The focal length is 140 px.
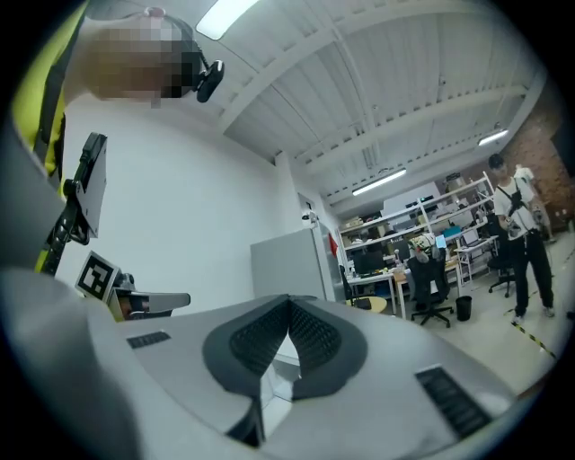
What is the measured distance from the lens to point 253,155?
5.337 feet

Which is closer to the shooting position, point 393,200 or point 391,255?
point 391,255

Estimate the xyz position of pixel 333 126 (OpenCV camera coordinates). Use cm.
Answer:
(64.8, -142.2, 160.0)

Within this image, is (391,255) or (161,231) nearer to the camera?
(161,231)

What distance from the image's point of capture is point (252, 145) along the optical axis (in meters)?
1.75

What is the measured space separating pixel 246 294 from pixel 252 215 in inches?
27.97

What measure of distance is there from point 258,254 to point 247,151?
1.33 m

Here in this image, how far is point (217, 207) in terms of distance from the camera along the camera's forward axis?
1.01m

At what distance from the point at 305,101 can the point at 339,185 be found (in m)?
2.33

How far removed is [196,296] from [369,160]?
10.870ft

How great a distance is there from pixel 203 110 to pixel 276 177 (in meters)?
1.25

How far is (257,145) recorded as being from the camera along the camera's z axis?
1.77 metres

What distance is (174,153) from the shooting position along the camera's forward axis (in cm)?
80.8

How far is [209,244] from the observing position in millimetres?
868

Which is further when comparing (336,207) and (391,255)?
(336,207)

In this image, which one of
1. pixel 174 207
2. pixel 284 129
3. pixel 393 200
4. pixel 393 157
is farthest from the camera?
pixel 393 200

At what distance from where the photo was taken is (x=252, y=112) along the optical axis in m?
1.28

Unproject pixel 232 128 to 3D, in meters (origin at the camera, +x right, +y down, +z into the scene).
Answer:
(-0.688, -1.232, 1.416)

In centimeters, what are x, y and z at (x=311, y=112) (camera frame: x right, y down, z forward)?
(29.5, -142.4, 138.3)

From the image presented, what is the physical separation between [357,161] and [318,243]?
8.188 ft

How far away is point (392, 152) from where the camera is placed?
84.60 inches

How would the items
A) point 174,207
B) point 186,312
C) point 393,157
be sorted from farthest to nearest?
point 393,157, point 174,207, point 186,312

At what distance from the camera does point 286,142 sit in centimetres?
179.6
